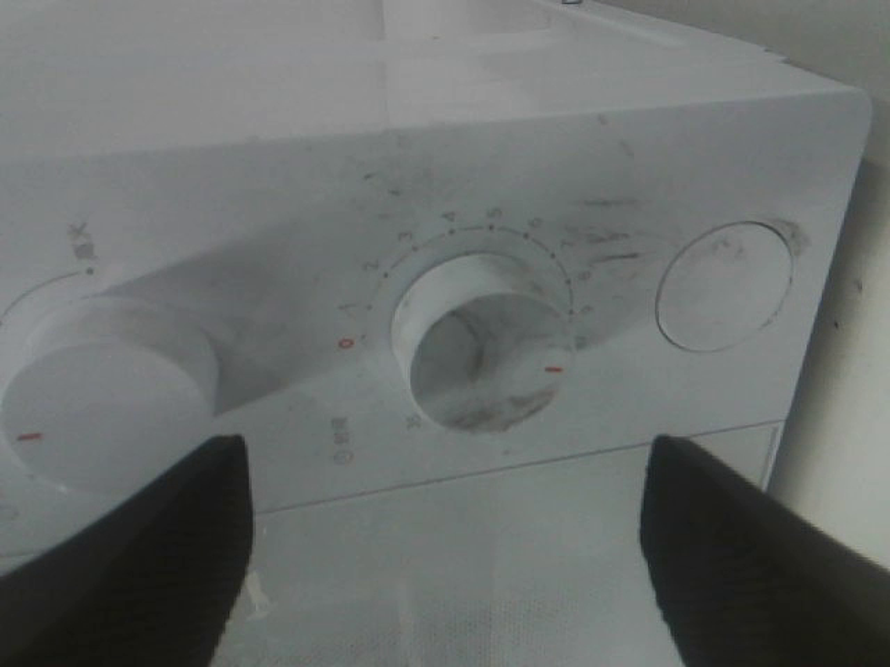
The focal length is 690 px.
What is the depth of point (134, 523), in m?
0.086
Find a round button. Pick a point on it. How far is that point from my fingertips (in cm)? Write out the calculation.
Where the fingertips would meet: at (445, 486), depth ≈ 12.0 cm
Round button: at (725, 285), depth ≈ 16.8 cm
Ahead = object depth - fingertip depth = 16.8 - 12.0 = 4.8 cm
Right of the fingertips ≈ 6.7 cm
Down from the fingertips ≈ -3.6 cm
Total distance = √(ahead² + right² + down²) = √(4.8² + 6.7² + (-3.6)²) = 9.0 cm
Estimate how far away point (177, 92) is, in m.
0.156
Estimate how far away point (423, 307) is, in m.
0.140
